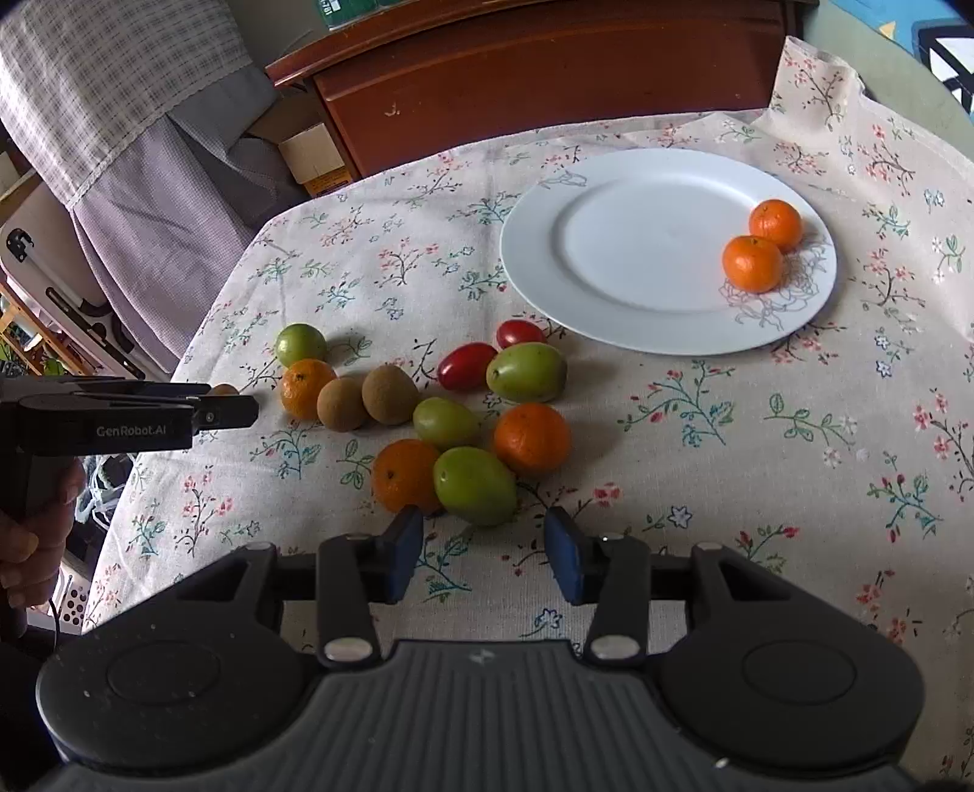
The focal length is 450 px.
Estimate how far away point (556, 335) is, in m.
0.23
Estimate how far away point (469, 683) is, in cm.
5.0
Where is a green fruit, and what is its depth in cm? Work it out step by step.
Location: (475, 485)
Endpoints: (434, 465), (516, 505)
Size in the image = √((516 - 434)² + (505 - 465)²) = 91 px
Actual size ≈ 3.4 cm
Depth = focal length × actual size / size in the image = 450 × 3.4 / 91 = 16.8 cm
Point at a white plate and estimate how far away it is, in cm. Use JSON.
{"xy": [609, 256], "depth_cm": 24.5}
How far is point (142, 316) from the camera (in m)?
0.54
